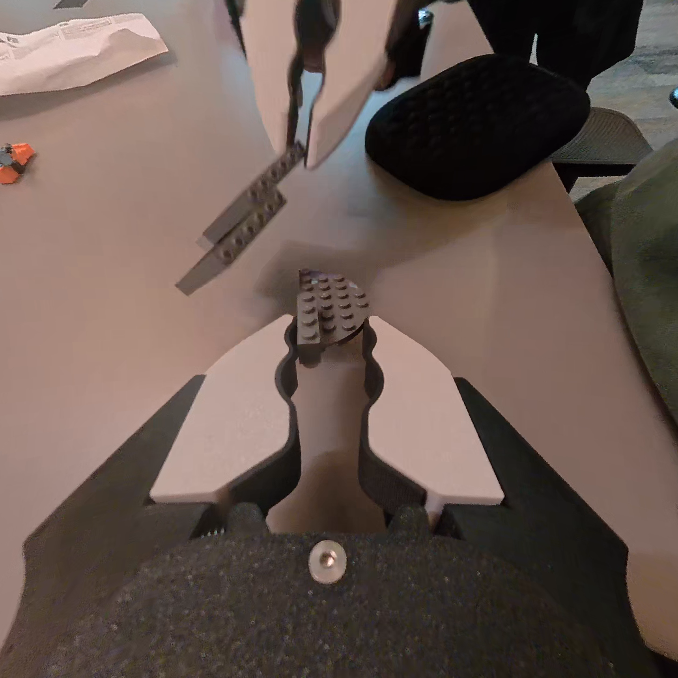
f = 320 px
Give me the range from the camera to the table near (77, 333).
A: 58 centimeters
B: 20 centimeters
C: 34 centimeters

B

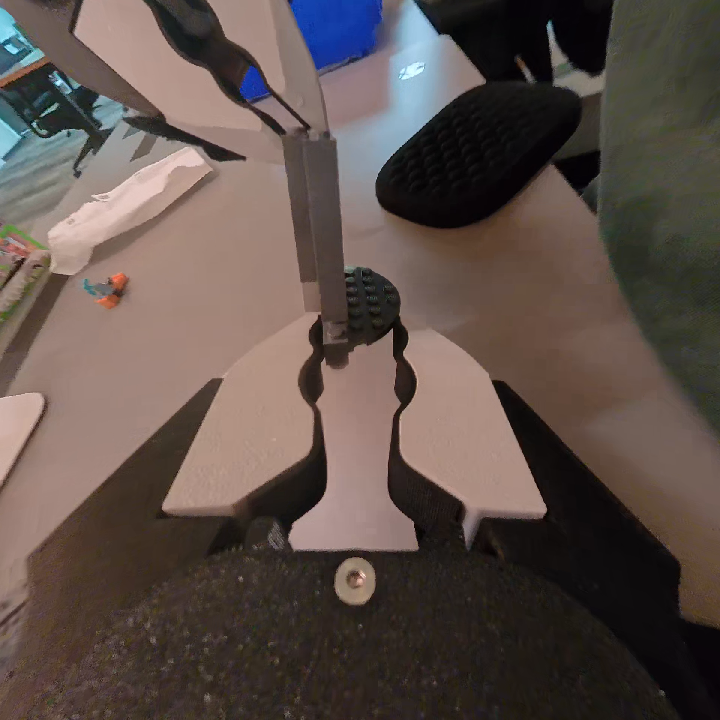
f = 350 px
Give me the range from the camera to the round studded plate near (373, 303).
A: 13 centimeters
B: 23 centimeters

A

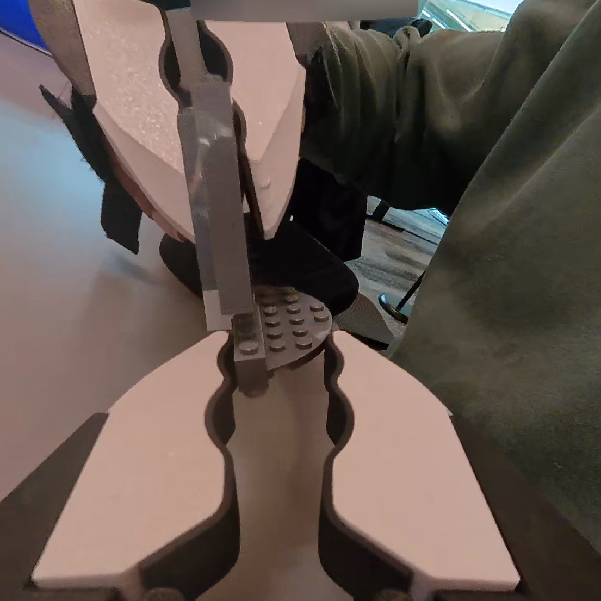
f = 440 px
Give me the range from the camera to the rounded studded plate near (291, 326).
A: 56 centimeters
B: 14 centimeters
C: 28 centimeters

B

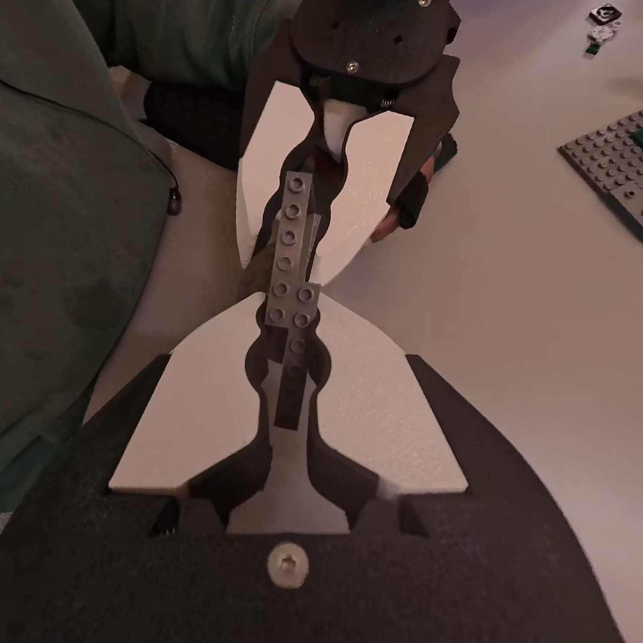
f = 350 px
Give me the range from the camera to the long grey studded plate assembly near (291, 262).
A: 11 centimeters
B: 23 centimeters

A

